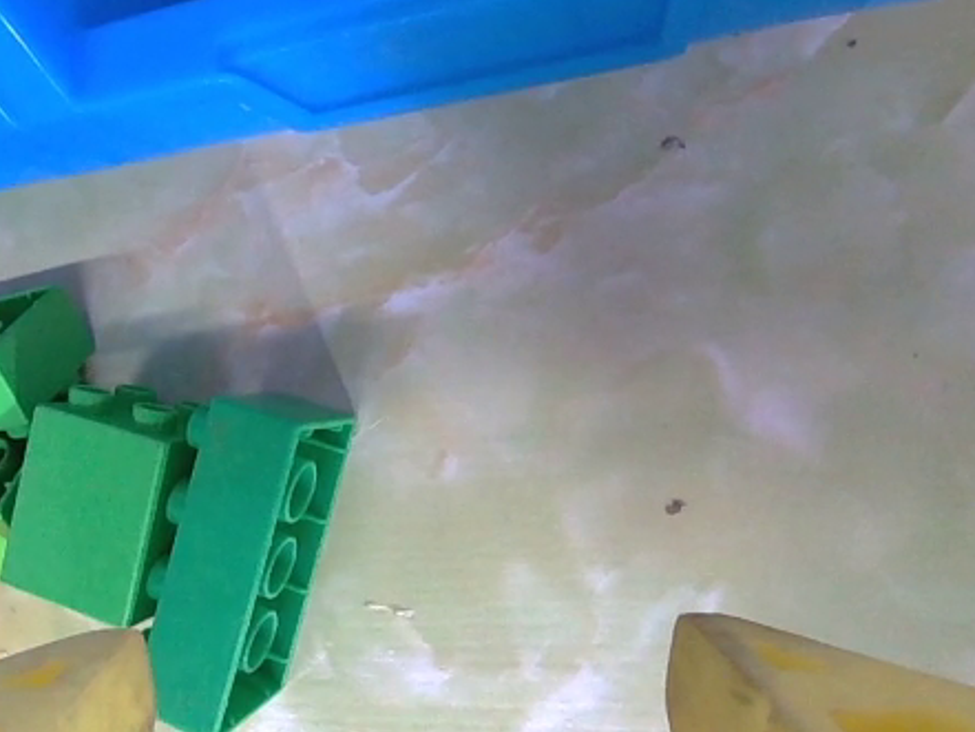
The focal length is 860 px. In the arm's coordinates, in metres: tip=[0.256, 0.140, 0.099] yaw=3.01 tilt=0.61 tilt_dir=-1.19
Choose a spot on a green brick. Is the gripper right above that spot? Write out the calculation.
Green brick: pixel (244, 560)
Spot straight below the gripper: (547, 538)
Error right in the image ≈ -0.050 m
Error up in the image ≈ 0.000 m
Image right, in the arm's axes = (cos(yaw), sin(yaw)) = (cos(3.01), sin(3.01)) = (-0.991, 0.131)
Image up, in the arm's axes = (-sin(yaw), cos(yaw)) = (-0.131, -0.991)
Move = error right × image right + error up × image up = -0.050 × (-0.991, 0.131) + 0.000 × (-0.131, -0.991) = (0.050, -0.007) m
Target = tip + move = (0.256, 0.140) + (0.050, -0.007) = (0.306, 0.133) m
Length of the move = √(0.050² + (-0.007)²) = 0.050 m
Lined up (within 0.02 m)? 0.050 ≥ 0.02, so no
